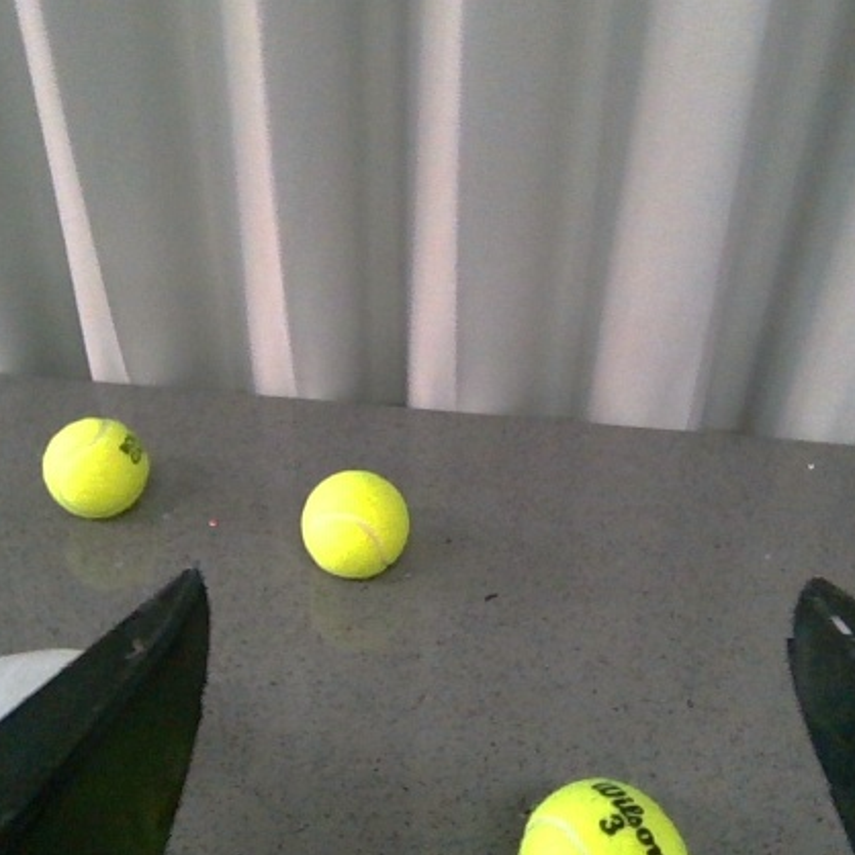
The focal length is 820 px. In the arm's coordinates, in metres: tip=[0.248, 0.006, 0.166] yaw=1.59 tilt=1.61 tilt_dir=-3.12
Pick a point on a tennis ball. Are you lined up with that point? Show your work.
Tennis ball: pixel (602, 841)
Going straight down, the gripper lands: below the image
Error right in the image ≈ 0.055 m
Error up in the image ≈ 0.115 m
Image right, in the arm's axes = (cos(yaw), sin(yaw)) = (cos(1.59), sin(1.59)) = (-0.019, 1.000)
Image up, in the arm's axes = (-sin(yaw), cos(yaw)) = (-1.000, -0.019)
Move = error right × image right + error up × image up = 0.055 × (-0.019, 1.000) + 0.115 × (-1.000, -0.019) = (-0.116, 0.053) m
New position = tip + move = (0.248, 0.006) + (-0.116, 0.053) = (0.132, 0.059) m
Length of the move = √((-0.116)² + 0.053²) = 0.128 m
Lined up (within 0.02 m)? 0.128 ≥ 0.02, so no
